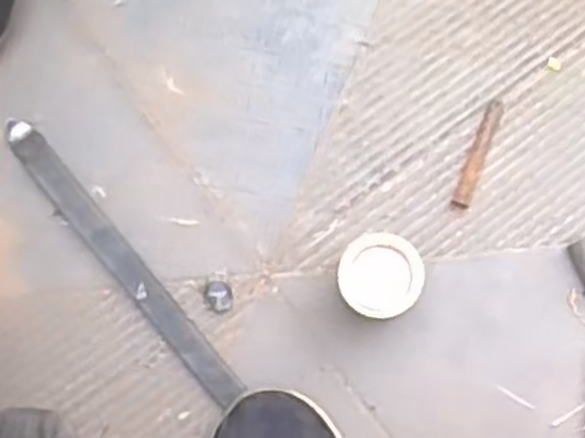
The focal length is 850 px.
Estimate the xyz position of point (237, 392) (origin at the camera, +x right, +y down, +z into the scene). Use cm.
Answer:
(-3.5, 11.7, 57.9)

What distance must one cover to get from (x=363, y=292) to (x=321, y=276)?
66 millimetres

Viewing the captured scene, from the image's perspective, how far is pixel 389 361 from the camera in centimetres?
58.8

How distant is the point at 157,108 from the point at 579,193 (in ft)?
0.992

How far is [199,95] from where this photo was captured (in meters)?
0.613

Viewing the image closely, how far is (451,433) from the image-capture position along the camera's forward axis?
1.909 ft

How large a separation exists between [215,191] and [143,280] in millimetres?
77

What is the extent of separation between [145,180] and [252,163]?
72 mm

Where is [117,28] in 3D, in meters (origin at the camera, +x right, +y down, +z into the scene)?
(-0.113, -0.127, 0.615)

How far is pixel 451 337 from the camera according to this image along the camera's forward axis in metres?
0.590

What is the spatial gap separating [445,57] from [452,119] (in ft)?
0.147

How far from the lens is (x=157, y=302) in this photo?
0.588 m

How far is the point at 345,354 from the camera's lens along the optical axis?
0.590m

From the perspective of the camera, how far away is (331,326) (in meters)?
0.593

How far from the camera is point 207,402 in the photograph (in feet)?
1.915

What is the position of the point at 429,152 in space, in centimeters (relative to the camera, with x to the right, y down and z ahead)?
(9.8, -4.8, 60.2)

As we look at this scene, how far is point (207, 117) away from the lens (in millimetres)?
612
